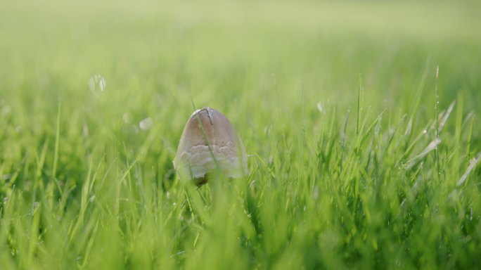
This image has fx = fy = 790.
Width of the mushroom at <209, 148> please.
1. 0.125 m
2. 0.078 m
3. 0.030 m
4. 0.049 m
3.
